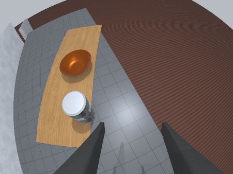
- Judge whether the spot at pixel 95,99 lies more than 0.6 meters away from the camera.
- no
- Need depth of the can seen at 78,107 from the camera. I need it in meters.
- 0.289 meters
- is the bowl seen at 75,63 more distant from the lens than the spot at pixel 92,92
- yes
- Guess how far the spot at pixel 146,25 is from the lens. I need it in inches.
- 73.1 inches
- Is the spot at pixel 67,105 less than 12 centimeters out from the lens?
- no
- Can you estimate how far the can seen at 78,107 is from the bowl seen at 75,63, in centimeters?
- 29.0 centimeters
